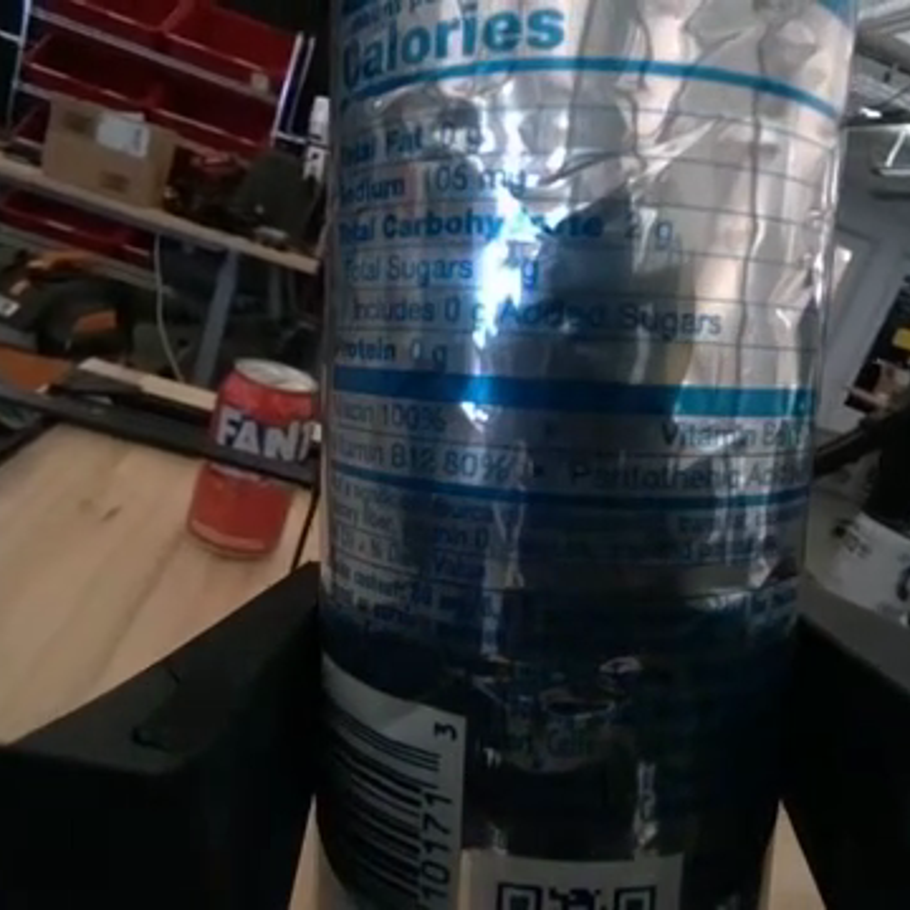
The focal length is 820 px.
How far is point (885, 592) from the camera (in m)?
0.575
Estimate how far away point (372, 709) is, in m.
0.078
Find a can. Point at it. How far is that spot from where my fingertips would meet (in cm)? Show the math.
Where the fingertips would meet: at (553, 605), depth ~ 11.0 cm
Can: at (575, 430), depth ~ 7.0 cm
Ahead = object depth - fingertip depth = 7.0 - 11.0 = -4.0 cm
Right of the fingertips ~ -0.2 cm
Down from the fingertips ~ -2.2 cm
Total distance = sqrt(ahead**2 + right**2 + down**2) = sqrt((-4.0)**2 + (-0.2)**2 + (-2.2)**2) = 4.6 cm
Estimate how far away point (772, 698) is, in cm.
8.0
